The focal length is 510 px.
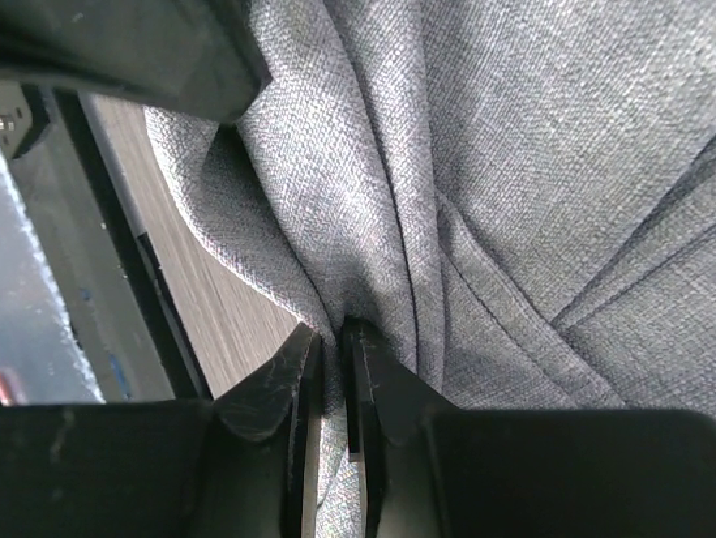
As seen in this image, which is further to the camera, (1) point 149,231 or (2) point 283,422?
(1) point 149,231

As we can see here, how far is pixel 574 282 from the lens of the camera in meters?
0.11

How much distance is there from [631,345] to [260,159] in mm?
90

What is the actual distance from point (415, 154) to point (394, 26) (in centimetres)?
2.6

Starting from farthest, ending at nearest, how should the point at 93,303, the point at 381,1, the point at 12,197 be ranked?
the point at 12,197
the point at 93,303
the point at 381,1

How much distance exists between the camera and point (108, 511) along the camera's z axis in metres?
0.03

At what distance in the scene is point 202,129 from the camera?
106 mm

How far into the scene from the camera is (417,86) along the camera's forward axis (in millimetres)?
106

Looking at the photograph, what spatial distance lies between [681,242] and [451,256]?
0.05 m

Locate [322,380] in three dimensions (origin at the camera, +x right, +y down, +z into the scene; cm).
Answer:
(-0.9, 2.9, 13.1)

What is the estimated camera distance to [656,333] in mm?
102

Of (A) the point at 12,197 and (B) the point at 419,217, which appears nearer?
(B) the point at 419,217

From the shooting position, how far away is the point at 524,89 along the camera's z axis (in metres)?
0.10

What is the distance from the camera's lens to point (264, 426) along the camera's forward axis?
0.231 feet

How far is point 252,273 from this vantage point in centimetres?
11.9

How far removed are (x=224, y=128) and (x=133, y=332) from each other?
0.640 ft

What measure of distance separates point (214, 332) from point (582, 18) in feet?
0.59

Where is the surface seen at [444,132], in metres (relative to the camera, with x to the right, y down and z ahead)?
(0.020, -0.031, 0.118)

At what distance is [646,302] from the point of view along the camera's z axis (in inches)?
3.97

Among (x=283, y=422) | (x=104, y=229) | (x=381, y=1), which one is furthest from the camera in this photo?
(x=104, y=229)

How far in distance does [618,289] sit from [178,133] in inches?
3.75

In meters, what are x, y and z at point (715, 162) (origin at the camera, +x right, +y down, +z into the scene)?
(0.061, -0.018, 0.087)
